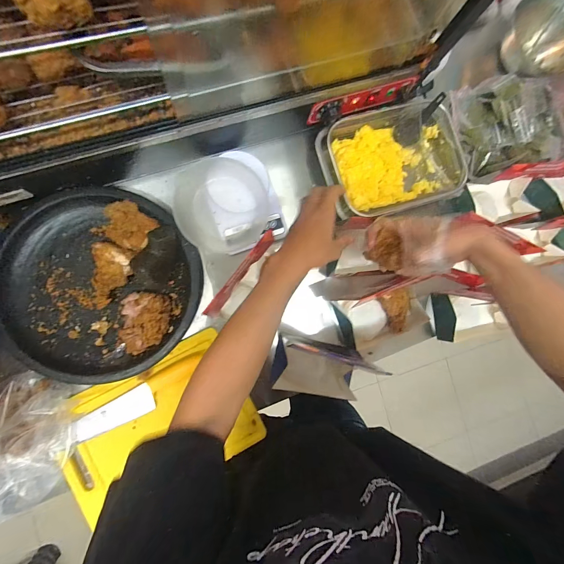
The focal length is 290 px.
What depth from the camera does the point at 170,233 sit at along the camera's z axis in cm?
51.6

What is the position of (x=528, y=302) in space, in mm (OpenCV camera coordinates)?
(290, 24, 340)

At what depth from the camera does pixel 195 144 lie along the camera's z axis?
1.995ft

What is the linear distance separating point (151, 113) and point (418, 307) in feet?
2.102

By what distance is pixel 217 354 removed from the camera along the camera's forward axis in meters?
0.329

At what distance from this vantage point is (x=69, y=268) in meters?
0.545

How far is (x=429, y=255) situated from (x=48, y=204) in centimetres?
63.5

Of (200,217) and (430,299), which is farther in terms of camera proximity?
(430,299)

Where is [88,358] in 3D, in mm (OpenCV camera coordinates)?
(-354, 139, 529)

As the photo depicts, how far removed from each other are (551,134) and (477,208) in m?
0.306

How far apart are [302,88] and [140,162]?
36.4 centimetres

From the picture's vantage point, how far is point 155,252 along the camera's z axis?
0.501m

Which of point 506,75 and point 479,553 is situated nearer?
point 479,553

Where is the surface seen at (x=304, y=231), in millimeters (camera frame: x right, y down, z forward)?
(31, -68, 387)

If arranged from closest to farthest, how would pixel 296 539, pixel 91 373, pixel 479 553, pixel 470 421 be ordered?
pixel 296 539 → pixel 479 553 → pixel 91 373 → pixel 470 421

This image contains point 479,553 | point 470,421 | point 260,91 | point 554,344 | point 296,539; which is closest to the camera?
point 296,539

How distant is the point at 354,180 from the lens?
0.605 meters

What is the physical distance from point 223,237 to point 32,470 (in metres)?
0.519

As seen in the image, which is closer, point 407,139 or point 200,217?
point 200,217

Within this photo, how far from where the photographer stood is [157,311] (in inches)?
20.91

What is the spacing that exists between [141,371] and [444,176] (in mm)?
752

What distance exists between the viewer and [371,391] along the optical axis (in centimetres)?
141.4

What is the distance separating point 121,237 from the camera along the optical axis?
53.5 cm
